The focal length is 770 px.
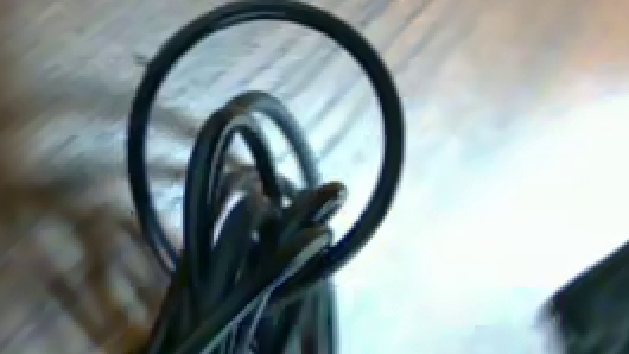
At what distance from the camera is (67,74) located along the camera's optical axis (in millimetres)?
146

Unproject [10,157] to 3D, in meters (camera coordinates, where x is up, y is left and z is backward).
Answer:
(0.004, 0.056, -0.136)

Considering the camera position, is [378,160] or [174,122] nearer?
[174,122]

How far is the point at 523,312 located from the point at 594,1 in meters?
0.142

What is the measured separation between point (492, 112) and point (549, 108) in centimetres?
4.6

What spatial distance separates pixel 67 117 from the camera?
0.146m

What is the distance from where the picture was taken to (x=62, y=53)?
14.5 centimetres

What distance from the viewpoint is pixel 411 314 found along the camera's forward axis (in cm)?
23.8

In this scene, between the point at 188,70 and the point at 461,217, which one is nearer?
the point at 188,70

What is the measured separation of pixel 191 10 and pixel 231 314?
86 mm

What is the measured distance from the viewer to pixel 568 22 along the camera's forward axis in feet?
1.070

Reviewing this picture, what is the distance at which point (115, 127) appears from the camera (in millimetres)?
155

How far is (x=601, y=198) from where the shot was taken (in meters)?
0.352

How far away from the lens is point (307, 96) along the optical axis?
201mm

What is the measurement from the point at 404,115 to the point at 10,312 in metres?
0.134

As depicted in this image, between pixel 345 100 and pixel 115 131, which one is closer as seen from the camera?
pixel 115 131

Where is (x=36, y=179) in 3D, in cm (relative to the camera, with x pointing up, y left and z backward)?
(0.0, 5.3, -14.0)
